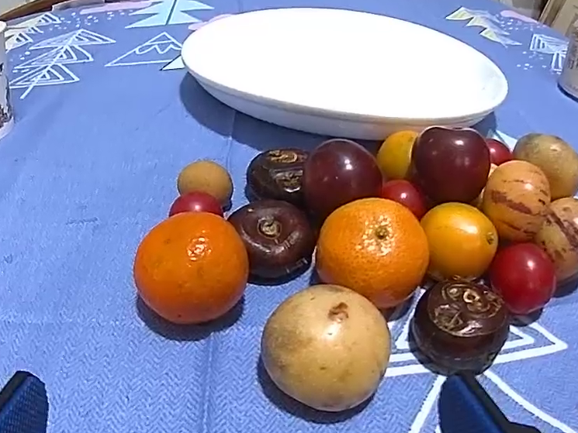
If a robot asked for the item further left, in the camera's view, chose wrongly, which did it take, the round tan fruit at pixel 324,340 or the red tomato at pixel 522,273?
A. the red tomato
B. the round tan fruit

A.

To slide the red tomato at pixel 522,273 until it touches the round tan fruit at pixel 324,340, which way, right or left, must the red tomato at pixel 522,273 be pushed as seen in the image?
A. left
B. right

A.

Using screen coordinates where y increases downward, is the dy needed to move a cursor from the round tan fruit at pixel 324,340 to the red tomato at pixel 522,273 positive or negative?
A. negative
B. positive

A.

